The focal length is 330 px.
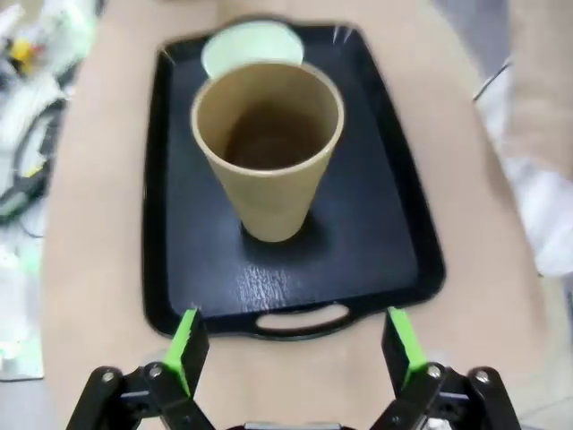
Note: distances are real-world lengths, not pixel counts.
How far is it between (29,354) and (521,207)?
761 mm

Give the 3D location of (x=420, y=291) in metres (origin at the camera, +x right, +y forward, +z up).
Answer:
(0.127, 0.294, -0.067)

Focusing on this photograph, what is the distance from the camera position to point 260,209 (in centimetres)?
21.7

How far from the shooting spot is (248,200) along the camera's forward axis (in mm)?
203

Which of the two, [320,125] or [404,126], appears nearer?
[320,125]

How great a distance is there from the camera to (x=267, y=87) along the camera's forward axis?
0.688 ft

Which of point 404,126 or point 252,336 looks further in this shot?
point 404,126

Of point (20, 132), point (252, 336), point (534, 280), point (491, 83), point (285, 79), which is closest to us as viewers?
point (285, 79)

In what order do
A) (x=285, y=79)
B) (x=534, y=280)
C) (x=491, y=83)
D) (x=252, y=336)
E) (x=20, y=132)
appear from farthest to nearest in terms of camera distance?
(x=20, y=132)
(x=491, y=83)
(x=534, y=280)
(x=252, y=336)
(x=285, y=79)

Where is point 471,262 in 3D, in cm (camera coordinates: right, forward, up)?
(19.9, 31.7, -4.3)

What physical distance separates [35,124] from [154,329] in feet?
2.015

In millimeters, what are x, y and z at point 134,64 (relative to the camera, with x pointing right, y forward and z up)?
(-234, 408, 238)

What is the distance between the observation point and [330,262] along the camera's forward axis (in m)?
0.313

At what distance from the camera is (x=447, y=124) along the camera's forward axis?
38.0 cm

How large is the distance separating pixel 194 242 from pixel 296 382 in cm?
16.9

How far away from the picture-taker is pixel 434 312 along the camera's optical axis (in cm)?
29.9

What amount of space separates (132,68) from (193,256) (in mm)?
312

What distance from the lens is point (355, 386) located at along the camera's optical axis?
27.5 cm

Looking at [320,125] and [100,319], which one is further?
[100,319]

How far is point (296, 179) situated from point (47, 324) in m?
0.329

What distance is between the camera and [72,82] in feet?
1.921

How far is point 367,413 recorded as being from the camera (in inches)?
10.44

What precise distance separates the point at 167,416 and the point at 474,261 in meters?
0.340
